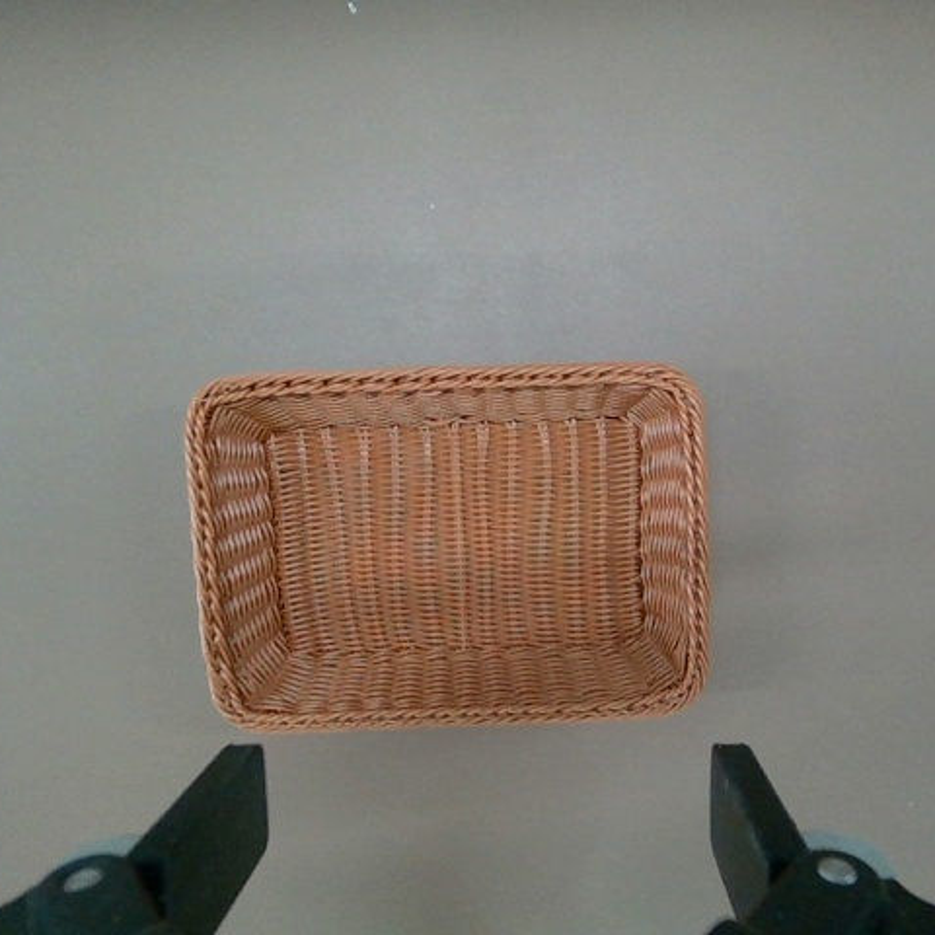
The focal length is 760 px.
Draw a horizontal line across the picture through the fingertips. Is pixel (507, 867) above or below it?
below

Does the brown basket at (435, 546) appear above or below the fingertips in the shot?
above

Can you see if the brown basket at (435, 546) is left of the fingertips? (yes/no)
yes

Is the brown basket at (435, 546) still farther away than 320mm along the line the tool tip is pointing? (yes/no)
yes

